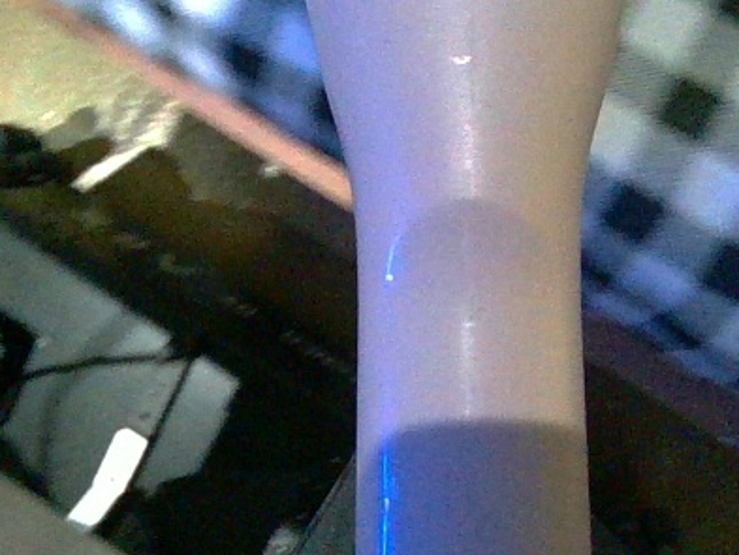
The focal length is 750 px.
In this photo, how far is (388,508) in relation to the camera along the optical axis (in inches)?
2.77

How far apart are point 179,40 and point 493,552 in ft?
0.477

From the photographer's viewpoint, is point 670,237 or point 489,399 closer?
point 489,399

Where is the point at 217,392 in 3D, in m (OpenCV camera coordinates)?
(-0.104, 0.078, 0.509)

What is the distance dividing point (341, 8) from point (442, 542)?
58mm

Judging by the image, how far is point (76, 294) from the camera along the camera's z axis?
51.9 cm

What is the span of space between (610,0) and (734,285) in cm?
8.4

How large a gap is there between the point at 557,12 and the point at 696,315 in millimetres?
98

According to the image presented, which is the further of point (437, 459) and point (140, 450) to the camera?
point (140, 450)

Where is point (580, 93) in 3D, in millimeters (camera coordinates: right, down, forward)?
(23, -20, 82)

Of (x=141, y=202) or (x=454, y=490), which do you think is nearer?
(x=454, y=490)

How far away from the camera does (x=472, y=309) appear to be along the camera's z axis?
0.237 feet

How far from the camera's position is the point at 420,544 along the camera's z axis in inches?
2.66

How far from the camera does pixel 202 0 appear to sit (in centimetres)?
16.3

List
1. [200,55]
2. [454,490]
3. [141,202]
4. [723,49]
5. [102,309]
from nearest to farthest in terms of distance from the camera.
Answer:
[454,490], [723,49], [200,55], [102,309], [141,202]

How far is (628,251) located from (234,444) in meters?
0.404

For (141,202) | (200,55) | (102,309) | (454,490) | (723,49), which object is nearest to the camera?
(454,490)

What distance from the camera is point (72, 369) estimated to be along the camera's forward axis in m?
0.526

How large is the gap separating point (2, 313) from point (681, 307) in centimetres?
49.7

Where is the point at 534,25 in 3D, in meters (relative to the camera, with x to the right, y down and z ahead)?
(0.017, -0.026, 0.079)

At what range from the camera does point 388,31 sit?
0.266 ft

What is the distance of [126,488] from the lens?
531 mm

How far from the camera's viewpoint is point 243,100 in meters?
0.183
